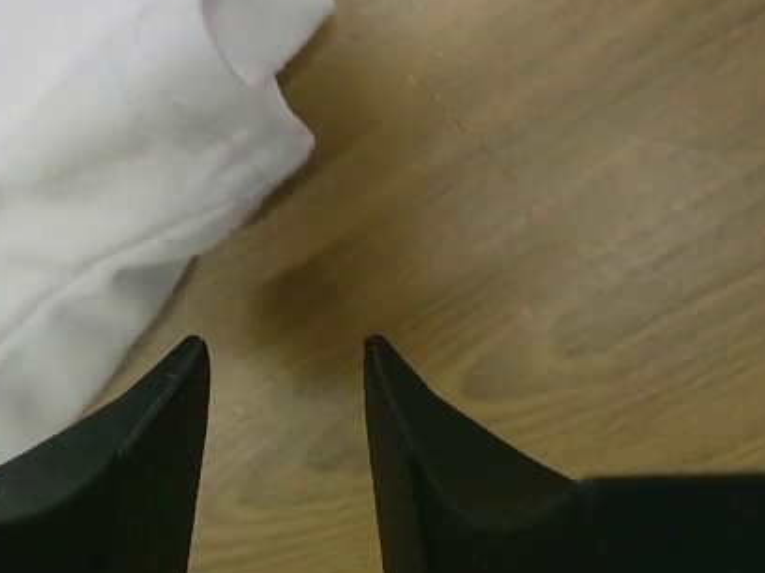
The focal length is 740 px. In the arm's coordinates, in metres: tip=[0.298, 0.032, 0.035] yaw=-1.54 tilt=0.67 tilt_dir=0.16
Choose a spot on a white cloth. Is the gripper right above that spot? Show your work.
White cloth: pixel (4, 29)
Going straight down, the gripper lands at: (295, 323)
Gap right in the image ≈ -0.063 m
Gap up in the image ≈ 0.067 m
Image right, in the arm's axes = (cos(yaw), sin(yaw)) = (cos(-1.54), sin(-1.54)) = (0.031, -1.000)
Image up, in the arm's axes = (-sin(yaw), cos(yaw)) = (1.000, 0.031)
Move = gap right * image right + gap up * image up = -0.063 * (0.031, -1.000) + 0.067 * (1.000, 0.031) = (0.065, 0.065) m
New position = tip + move = (0.298, 0.032) + (0.065, 0.065) = (0.363, 0.097) m
Distance to move = sqrt(0.065^2 + 0.065^2) = 0.092 m
Lined up (within 0.02 m)? 0.092 >= 0.02, so no
